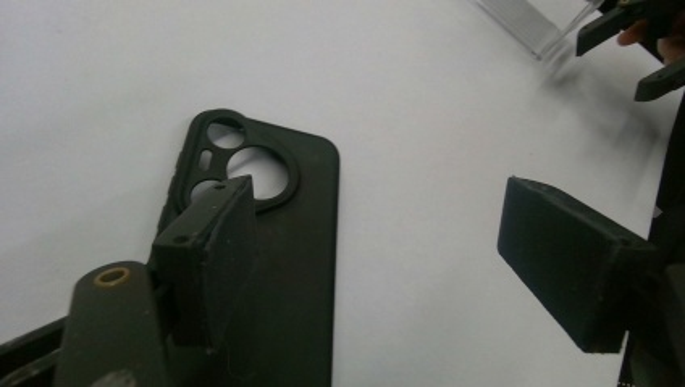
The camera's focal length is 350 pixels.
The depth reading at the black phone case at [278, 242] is 159mm.
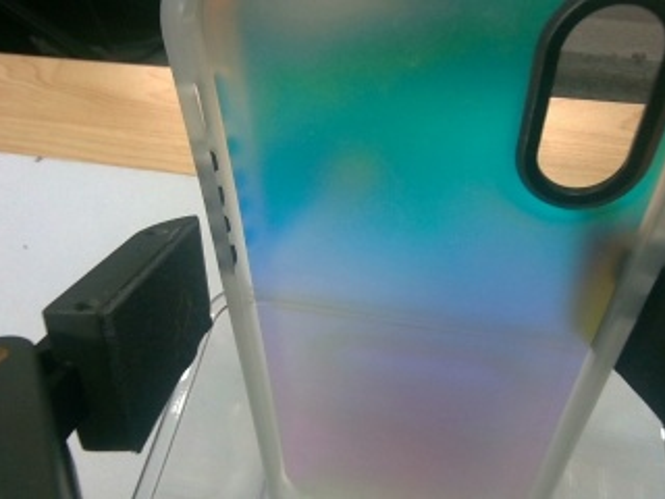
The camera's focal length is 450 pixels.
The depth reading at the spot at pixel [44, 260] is 212mm.
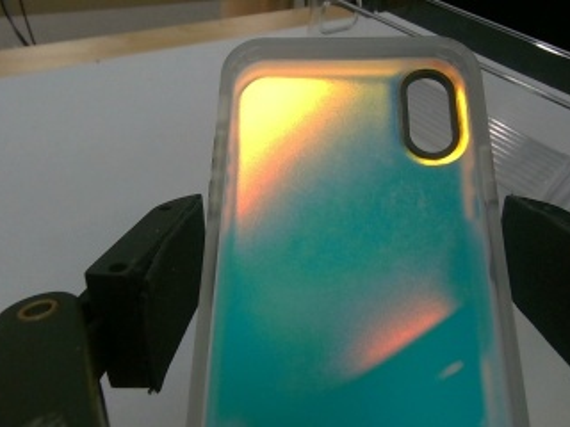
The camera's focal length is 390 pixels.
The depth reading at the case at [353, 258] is 85mm.
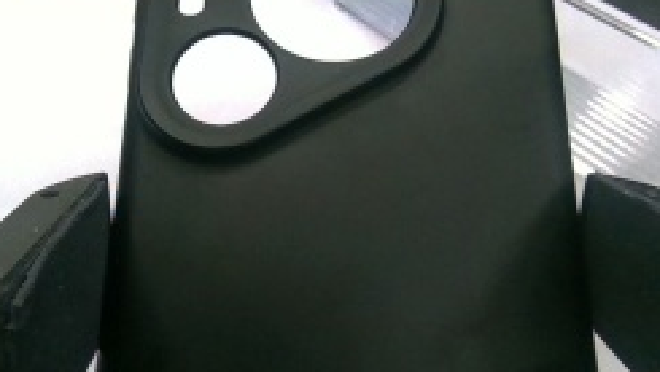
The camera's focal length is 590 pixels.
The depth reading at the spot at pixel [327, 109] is 90mm.
